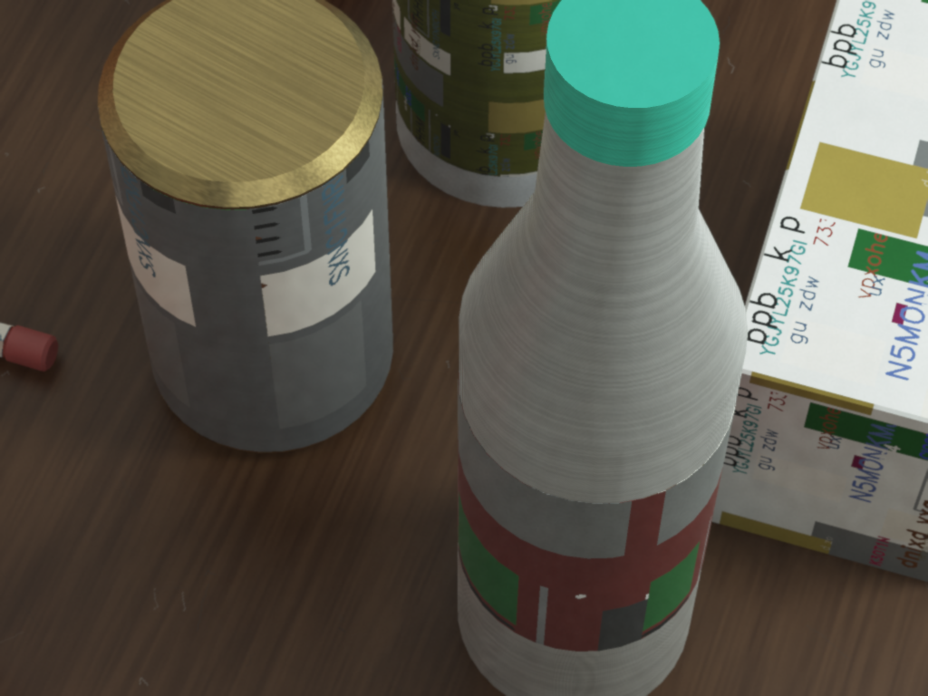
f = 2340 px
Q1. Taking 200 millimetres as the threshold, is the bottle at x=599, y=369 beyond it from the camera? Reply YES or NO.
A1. YES

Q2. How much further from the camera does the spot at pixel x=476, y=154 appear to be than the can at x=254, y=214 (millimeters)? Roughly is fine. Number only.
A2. 122

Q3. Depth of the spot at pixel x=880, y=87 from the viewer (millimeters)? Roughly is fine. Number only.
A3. 595

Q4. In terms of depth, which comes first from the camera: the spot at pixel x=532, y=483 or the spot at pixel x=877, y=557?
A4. spot at pixel x=532, y=483

